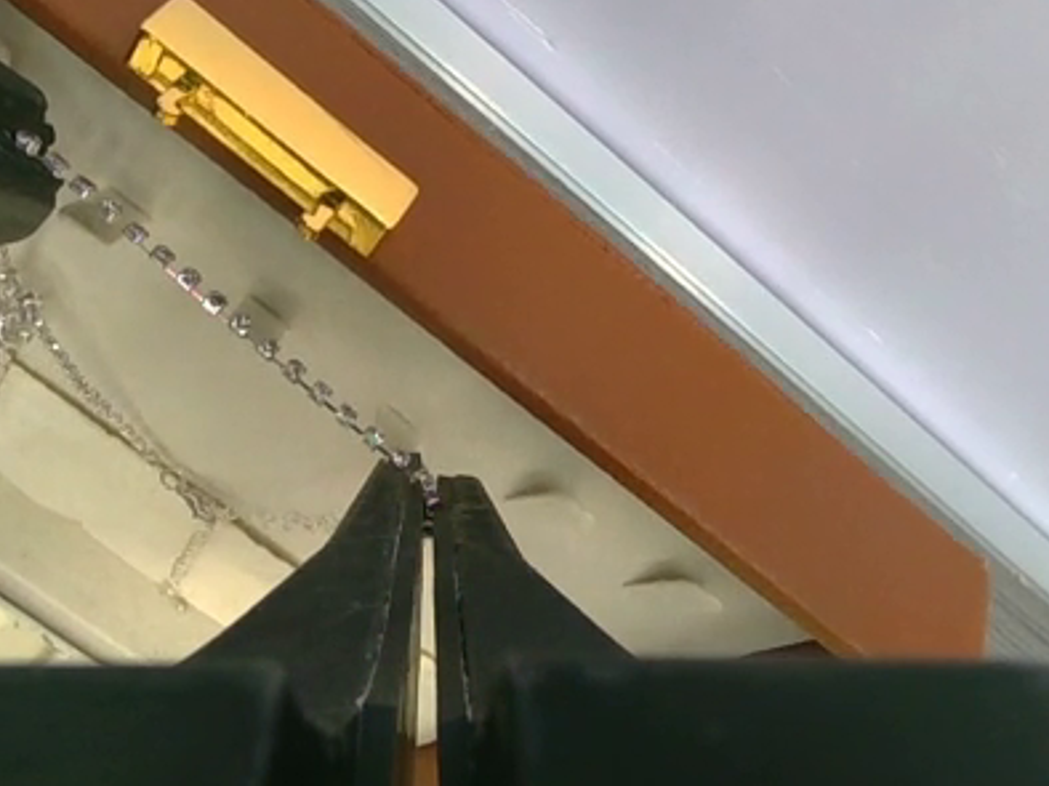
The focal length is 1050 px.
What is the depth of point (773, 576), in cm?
12.5
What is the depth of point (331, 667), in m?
0.08
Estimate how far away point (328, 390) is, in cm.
16.1
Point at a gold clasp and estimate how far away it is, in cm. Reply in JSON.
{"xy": [209, 78], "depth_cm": 10.3}
